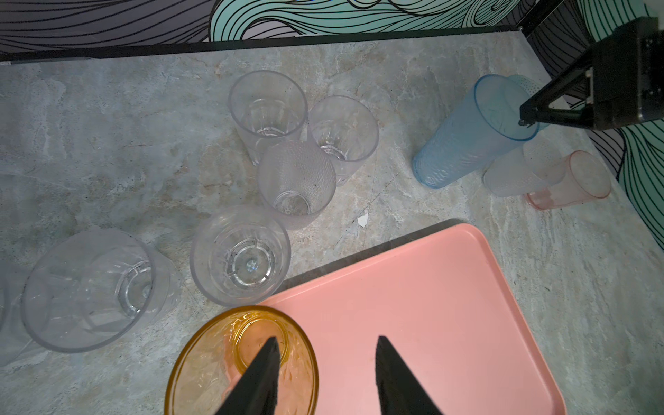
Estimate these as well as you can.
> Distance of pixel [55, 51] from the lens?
12.9 inches.
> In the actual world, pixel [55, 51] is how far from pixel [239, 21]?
10.1 inches.
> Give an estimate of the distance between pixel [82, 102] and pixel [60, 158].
3.1 inches.
